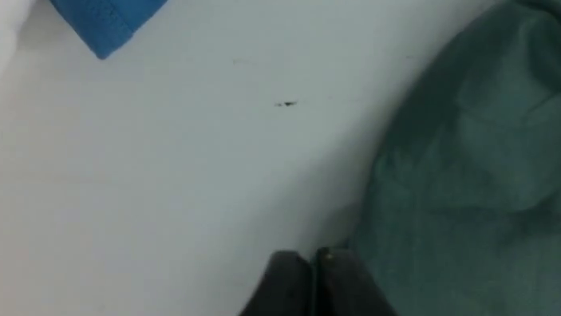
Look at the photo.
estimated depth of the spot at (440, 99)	10.7 inches
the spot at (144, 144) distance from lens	10.1 inches
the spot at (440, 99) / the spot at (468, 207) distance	1.7 inches
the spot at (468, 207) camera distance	11.0 inches
